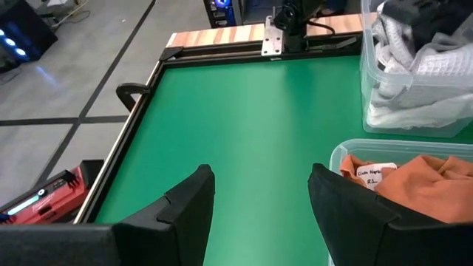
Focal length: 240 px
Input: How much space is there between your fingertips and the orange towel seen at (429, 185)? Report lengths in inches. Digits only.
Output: 8.2
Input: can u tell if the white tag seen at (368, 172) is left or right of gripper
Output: right
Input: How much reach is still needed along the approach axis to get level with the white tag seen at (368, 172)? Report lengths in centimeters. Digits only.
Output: 13.6
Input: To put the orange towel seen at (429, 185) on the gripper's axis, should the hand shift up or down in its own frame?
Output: down
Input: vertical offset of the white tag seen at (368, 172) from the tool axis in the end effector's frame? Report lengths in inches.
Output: down by 2.8
